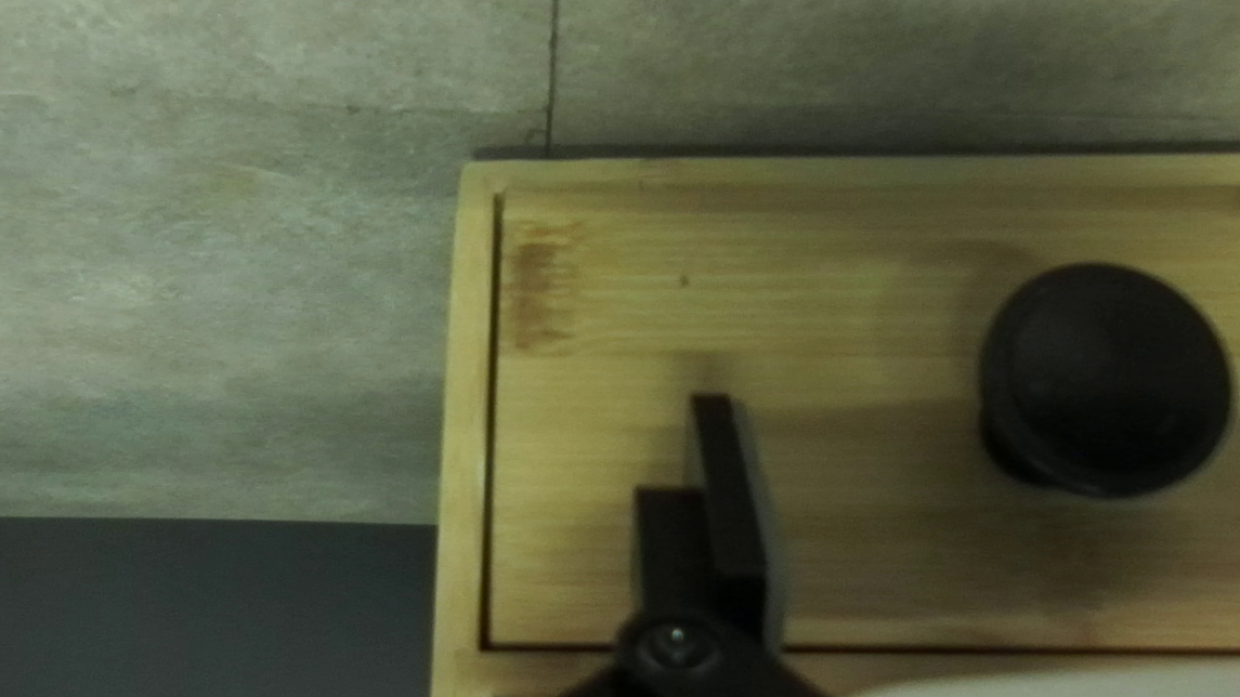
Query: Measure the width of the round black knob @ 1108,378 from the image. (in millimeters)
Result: 32 millimeters
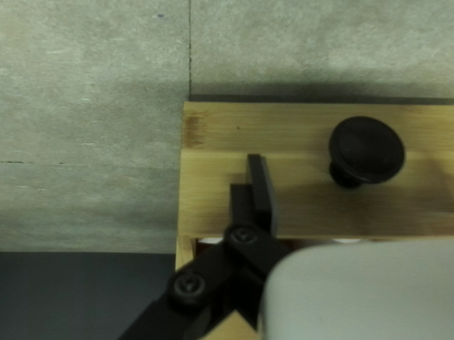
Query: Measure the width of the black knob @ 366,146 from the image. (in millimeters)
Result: 34 millimeters
